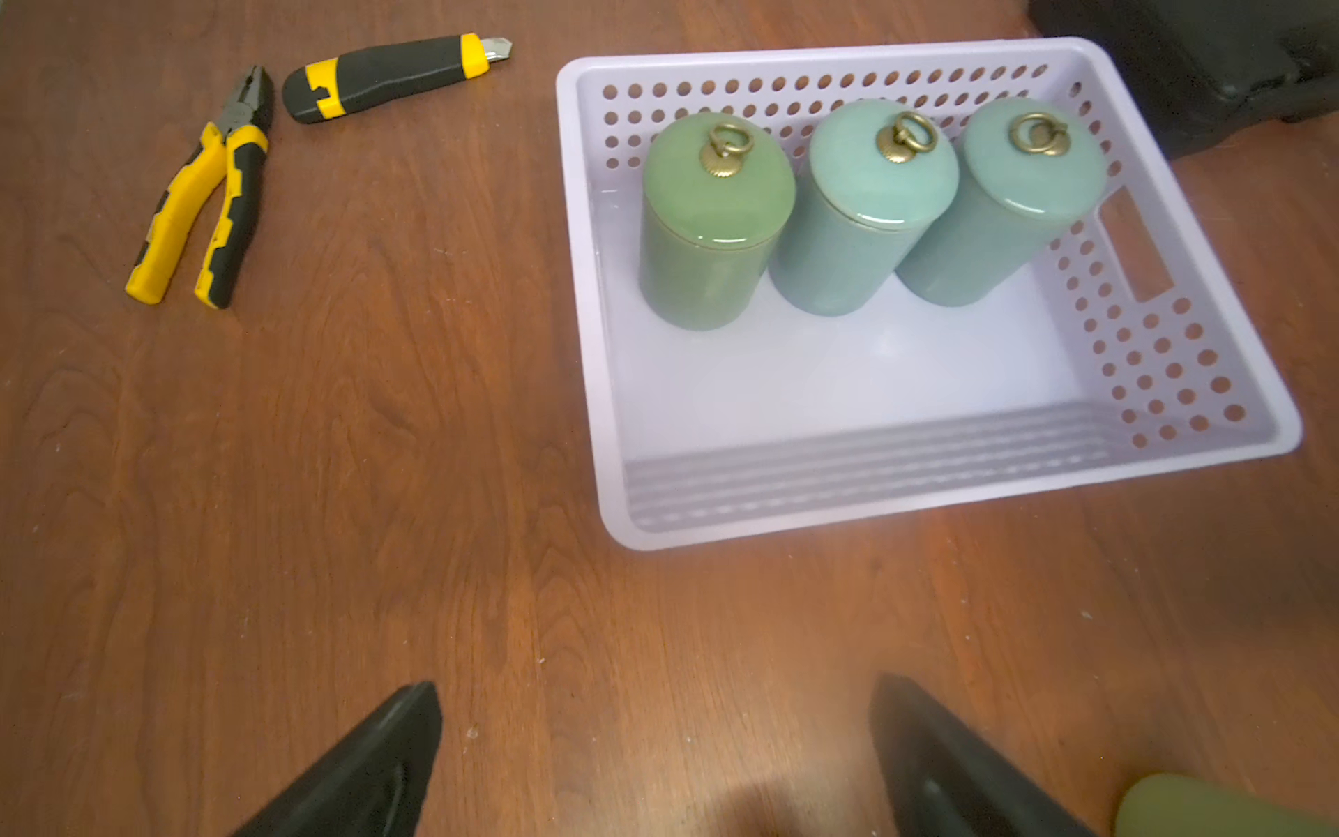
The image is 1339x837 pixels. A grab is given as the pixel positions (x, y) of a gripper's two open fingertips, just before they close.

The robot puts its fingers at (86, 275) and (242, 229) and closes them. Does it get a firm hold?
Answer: No

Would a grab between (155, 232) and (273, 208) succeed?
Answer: Yes

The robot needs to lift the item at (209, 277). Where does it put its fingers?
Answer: [[136, 250], [285, 202]]

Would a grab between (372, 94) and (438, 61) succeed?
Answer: No

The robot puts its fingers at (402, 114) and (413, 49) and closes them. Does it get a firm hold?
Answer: Yes

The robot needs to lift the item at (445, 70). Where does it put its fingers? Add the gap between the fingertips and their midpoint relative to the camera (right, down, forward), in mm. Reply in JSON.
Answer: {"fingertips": [[416, 37], [441, 112]], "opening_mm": 75, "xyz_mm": [-174, -251, 354]}

